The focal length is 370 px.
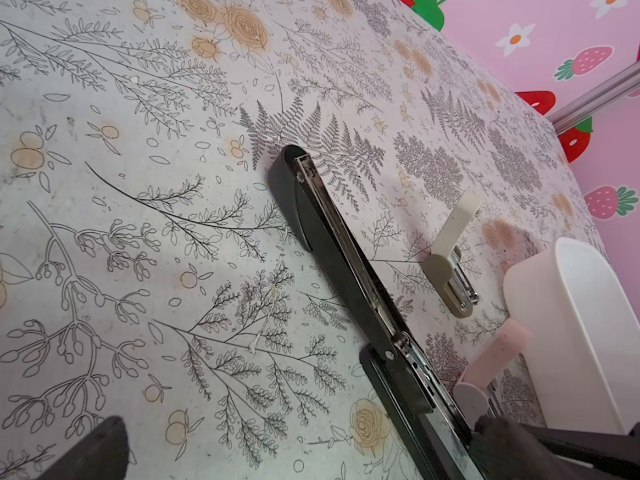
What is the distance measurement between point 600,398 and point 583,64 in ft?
2.212

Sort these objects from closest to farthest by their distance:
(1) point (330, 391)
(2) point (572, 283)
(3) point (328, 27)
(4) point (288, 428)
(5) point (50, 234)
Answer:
1. (5) point (50, 234)
2. (4) point (288, 428)
3. (1) point (330, 391)
4. (3) point (328, 27)
5. (2) point (572, 283)

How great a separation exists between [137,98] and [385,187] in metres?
0.216

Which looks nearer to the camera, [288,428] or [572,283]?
[288,428]

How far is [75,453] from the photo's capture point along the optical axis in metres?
0.081

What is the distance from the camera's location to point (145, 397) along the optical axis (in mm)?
170

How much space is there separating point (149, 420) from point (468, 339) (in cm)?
26.9

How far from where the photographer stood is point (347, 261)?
0.244m

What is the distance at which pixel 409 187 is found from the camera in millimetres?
369

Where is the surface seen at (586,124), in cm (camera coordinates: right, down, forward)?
(58.5, -23.8, 81.6)

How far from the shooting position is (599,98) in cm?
78.6

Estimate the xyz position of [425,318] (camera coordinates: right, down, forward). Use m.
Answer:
(0.087, 0.061, 0.311)

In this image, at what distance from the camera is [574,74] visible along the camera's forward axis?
2.468ft

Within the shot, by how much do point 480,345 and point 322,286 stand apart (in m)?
0.181

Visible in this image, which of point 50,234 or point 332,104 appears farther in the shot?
point 332,104

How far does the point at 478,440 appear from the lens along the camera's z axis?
9.14 inches

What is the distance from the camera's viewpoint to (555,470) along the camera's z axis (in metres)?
0.074

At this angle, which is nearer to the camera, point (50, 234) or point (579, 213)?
point (50, 234)

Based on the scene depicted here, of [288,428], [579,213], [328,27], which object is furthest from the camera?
[579,213]

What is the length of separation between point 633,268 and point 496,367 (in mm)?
642

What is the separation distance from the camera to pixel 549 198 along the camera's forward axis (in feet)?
2.009

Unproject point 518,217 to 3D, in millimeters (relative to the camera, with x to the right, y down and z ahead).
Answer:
(270, -29, 509)

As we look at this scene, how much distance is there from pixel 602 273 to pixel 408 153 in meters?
0.275
